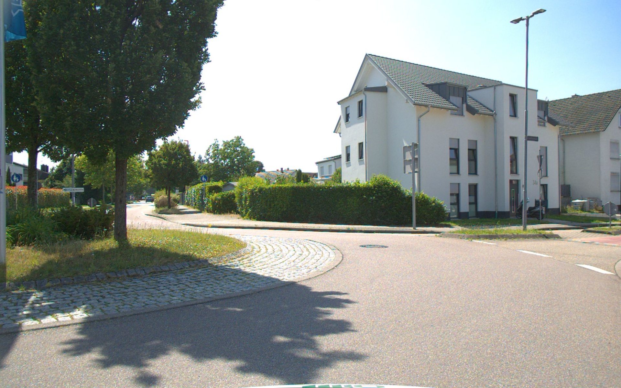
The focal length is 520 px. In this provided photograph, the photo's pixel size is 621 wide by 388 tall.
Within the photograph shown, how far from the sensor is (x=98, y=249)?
33.5 feet

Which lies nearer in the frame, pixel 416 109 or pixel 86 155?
pixel 86 155

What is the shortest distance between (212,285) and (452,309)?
355 centimetres

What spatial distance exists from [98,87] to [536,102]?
3419cm

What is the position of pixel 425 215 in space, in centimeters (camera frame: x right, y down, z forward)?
(581, 123, 2767)

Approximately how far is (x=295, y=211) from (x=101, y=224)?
16880 millimetres

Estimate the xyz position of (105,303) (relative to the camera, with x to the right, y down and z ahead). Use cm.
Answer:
(-264, 135, 657)

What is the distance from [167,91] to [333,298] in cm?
546

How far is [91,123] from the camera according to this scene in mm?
9744

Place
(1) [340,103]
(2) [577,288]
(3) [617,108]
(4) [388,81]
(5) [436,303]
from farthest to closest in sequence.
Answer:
1. (3) [617,108]
2. (1) [340,103]
3. (4) [388,81]
4. (2) [577,288]
5. (5) [436,303]

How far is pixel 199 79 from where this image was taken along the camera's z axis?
35.5 feet

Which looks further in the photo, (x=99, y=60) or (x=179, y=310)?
(x=99, y=60)

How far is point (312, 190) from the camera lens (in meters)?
28.3

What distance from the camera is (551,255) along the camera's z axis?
43.6ft

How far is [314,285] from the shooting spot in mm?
8300

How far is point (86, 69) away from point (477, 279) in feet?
26.0

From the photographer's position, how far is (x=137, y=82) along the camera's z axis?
10.7 metres

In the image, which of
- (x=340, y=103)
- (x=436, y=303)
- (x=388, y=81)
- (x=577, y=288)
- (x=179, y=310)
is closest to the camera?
(x=179, y=310)

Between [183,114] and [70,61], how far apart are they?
2256 millimetres

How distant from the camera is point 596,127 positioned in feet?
151

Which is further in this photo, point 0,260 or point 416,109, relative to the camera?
point 416,109

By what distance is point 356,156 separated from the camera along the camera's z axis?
122 feet

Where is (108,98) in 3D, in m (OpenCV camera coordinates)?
(-3.83, -1.63, 9.64)
